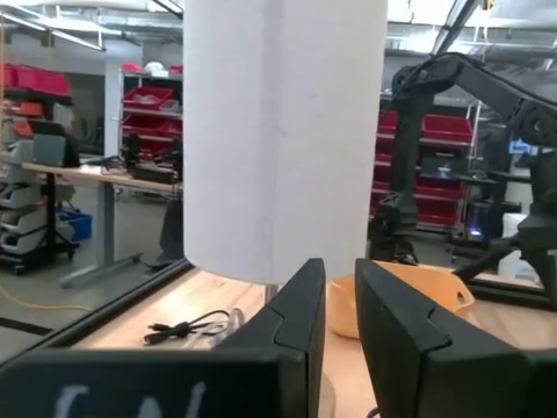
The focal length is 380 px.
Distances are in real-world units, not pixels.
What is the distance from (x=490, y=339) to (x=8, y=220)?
347.6 centimetres

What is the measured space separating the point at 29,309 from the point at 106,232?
28.09 inches

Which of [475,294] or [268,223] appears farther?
[475,294]

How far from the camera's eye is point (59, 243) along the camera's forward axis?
319.6cm

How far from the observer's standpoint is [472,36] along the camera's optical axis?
433.7 cm

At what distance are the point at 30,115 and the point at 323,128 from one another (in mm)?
3251

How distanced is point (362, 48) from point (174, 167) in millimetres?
2177

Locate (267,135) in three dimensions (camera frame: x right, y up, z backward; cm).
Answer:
(-0.7, 4.8, -24.5)

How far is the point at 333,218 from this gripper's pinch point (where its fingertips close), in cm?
15.8

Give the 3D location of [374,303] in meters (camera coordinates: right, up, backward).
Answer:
(0.022, -0.021, -0.083)

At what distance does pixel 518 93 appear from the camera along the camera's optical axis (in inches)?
20.74

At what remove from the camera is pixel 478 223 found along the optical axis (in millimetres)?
4192

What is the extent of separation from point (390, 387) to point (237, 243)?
0.199 metres

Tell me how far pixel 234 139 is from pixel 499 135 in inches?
195.94

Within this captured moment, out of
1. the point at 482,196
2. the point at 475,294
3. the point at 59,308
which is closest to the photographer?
the point at 475,294

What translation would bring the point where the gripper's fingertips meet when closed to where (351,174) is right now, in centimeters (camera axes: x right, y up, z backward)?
(3.3, 4.4, -15.6)

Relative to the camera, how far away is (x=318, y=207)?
0.259 metres

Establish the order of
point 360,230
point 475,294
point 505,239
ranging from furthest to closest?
point 475,294
point 505,239
point 360,230

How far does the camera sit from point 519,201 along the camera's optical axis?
3.839 meters

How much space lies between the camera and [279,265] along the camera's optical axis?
0.860ft

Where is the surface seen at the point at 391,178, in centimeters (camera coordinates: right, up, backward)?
(22.4, 6.1, -72.6)

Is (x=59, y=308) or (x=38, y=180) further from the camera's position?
(x=38, y=180)

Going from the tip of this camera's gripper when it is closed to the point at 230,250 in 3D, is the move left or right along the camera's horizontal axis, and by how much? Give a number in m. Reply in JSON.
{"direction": "left", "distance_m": 0.052}

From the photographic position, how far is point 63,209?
10.968 feet

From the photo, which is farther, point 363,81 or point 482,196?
point 482,196

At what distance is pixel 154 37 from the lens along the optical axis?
509.7 cm

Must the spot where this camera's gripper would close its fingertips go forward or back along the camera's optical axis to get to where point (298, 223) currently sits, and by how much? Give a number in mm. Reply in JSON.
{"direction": "forward", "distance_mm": 150}
